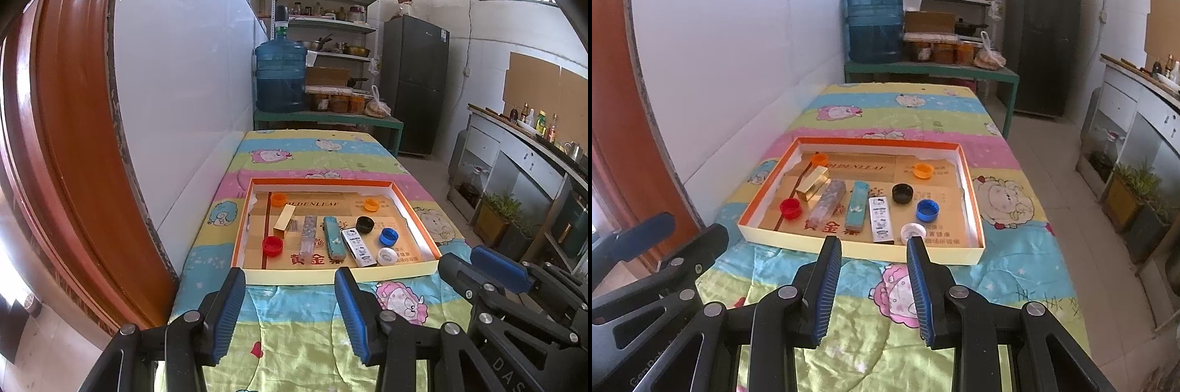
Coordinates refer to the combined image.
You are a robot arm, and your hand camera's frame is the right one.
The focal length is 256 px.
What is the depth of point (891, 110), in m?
0.64
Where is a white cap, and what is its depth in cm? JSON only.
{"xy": [912, 228], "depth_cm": 31.4}
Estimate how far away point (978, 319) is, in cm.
6.3
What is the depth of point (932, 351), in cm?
19.5
